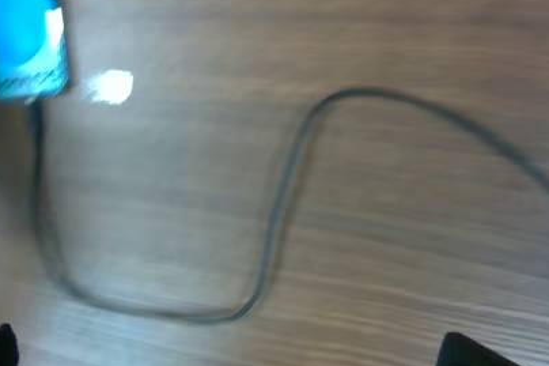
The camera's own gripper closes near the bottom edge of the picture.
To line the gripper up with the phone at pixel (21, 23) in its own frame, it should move 16 cm to the left and 5 cm up.
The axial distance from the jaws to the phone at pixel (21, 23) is 28 cm.
